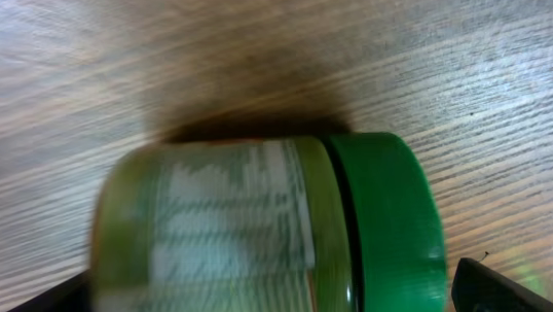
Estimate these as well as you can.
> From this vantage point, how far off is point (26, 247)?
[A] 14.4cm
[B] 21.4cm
A
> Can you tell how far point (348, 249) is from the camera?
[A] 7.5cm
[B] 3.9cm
A
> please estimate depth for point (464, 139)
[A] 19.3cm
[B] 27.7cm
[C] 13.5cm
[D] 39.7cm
C
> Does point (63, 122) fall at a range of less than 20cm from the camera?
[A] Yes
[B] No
A
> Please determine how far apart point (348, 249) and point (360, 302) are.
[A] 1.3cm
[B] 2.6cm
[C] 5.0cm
A
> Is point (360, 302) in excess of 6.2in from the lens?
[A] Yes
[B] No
B
